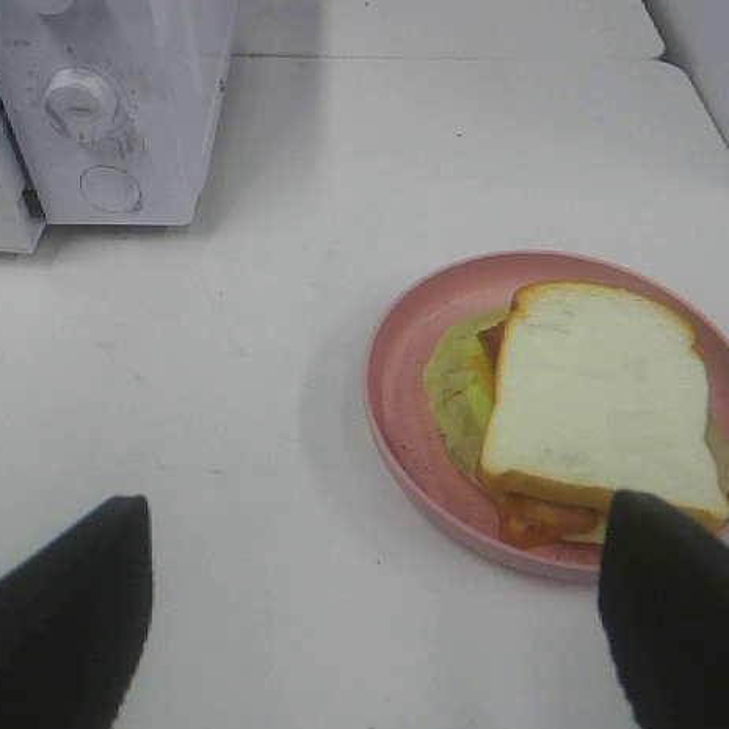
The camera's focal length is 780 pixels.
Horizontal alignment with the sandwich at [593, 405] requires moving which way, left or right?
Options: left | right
right

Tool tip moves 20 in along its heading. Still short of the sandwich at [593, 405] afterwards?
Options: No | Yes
No

